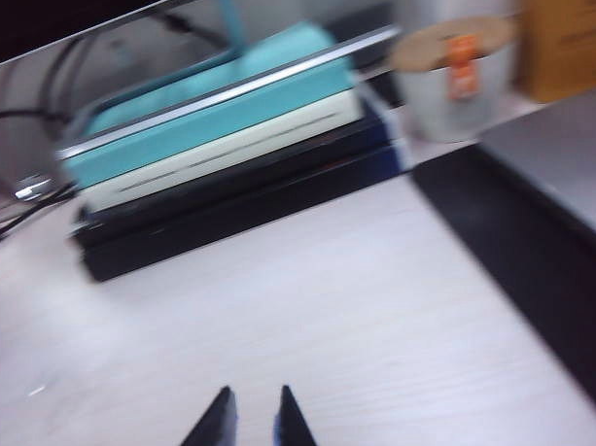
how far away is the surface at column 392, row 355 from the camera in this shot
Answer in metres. 0.246 m, roughly.
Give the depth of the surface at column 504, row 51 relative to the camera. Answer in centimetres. I'd say 35.0 cm.
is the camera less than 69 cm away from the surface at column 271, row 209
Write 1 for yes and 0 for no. 1
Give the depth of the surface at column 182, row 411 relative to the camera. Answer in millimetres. The surface at column 182, row 411 sits about 260 mm away.
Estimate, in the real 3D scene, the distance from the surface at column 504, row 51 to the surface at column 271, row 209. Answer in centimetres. Roughly 22.6 cm in a straight line.
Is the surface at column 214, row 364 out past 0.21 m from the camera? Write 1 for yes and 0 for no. 1
